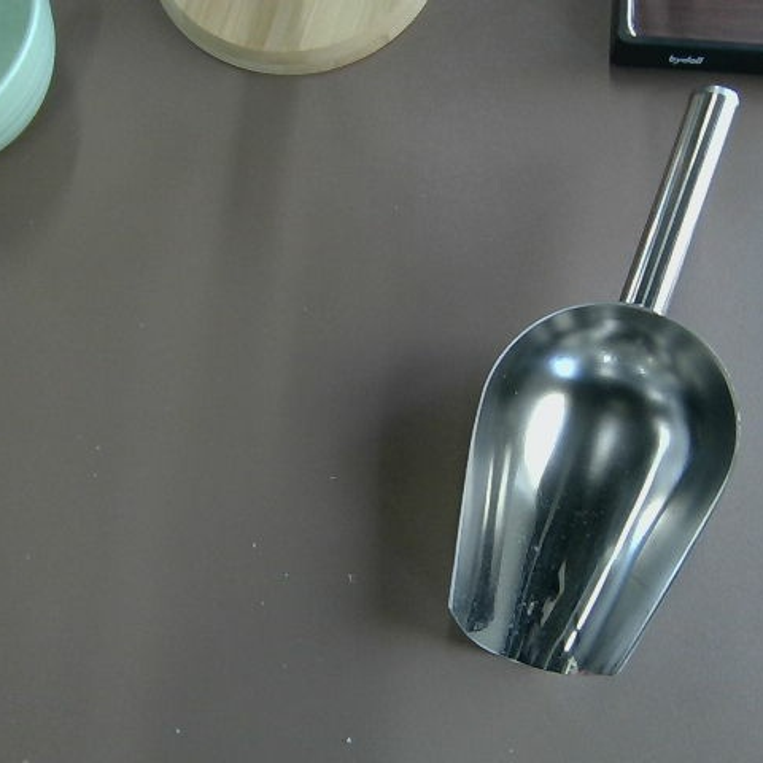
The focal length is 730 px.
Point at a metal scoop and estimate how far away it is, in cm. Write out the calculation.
Location: (598, 485)
Endpoints: (506, 349), (733, 401)
Span in the image = √((733 - 506)² + (401 - 349)²) = 233 px
Real span ≈ 8.6 cm
Depth = focal length × real span / span in the image = 730 × 8.6 / 233 = 26.9 cm
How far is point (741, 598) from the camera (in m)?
0.301
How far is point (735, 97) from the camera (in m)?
0.285
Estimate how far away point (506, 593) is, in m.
0.290
